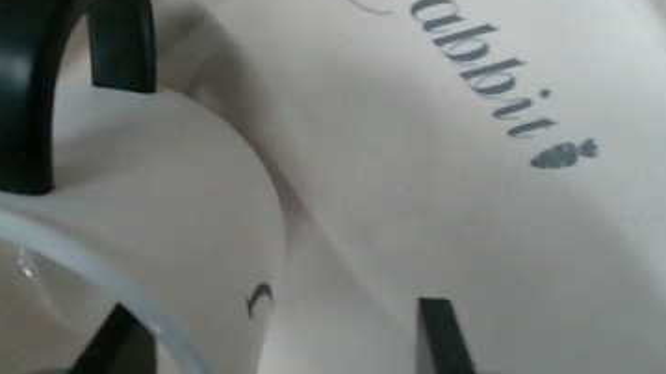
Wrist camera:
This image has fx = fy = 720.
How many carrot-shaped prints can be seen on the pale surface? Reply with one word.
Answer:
One
If the jaws kept going straight ahead, would they pass within 3 cm of the white cup located at 8,282?
Answer:
no
Is the gripper going to be short of the white cup located at 8,282 even after moving 4.1 cm in the direction it points?
Answer:
no
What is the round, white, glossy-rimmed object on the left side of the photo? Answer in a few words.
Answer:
A white cup
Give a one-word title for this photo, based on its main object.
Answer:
Cup
